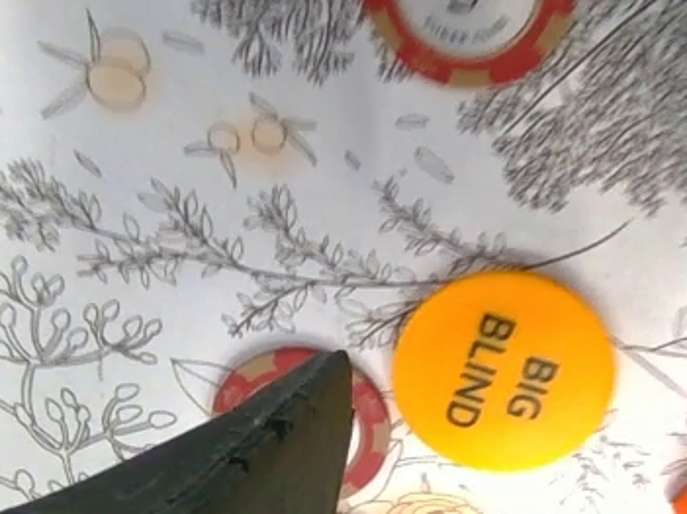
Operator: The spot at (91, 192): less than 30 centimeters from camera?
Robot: yes
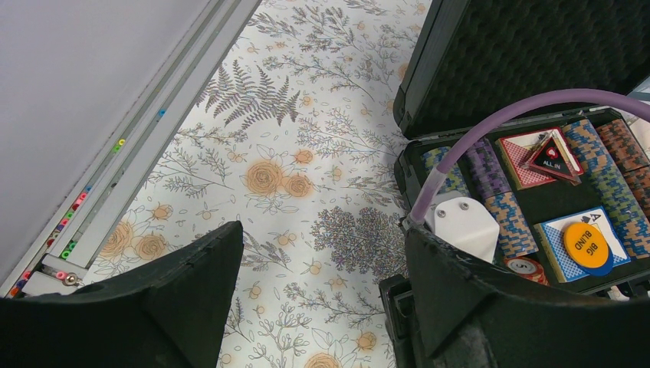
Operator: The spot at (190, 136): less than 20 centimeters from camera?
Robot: no
